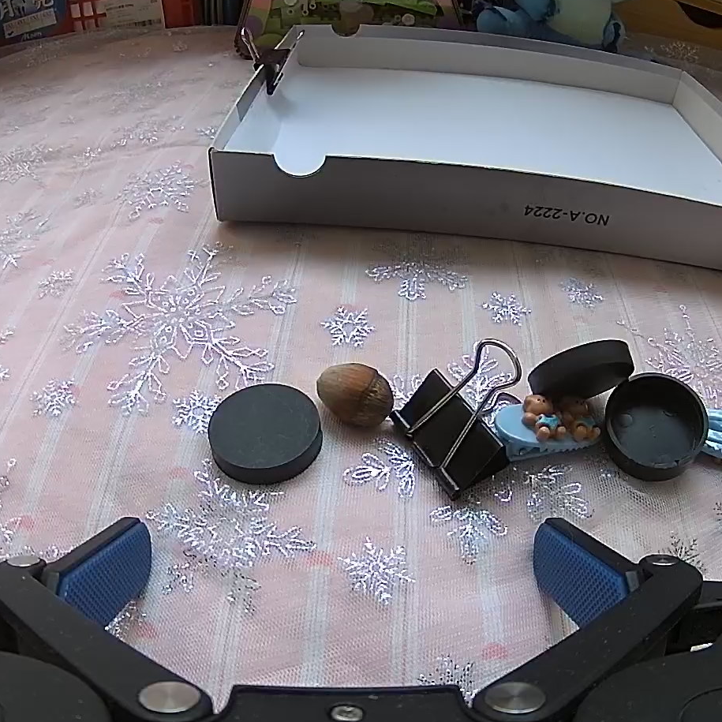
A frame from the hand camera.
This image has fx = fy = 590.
On the image's horizontal axis, does the black binder clip seen at (451,424) fall left or right of the black disc seen at (263,435)?
a) left
b) right
Answer:
b
Moving the black cap seen at (656,426) toward the brown nut seen at (353,396): is that a move to the left or to the right in this view?
a) right
b) left
Answer:
b
From the camera's view, compared with the white cardboard tray seen at (507,202), is the brown nut seen at (353,396) right or left?
a) right
b) left
Answer:
b
Would the brown nut seen at (353,396) turn out too wide for fingers spreading to 0.45 in?
a) No
b) Yes
Answer:
b
Which direction, right or left, would a robot push the blue hair clip seen at (548,428) to get it to the brown nut seen at (353,396)?
a) left
b) right
Answer:
a
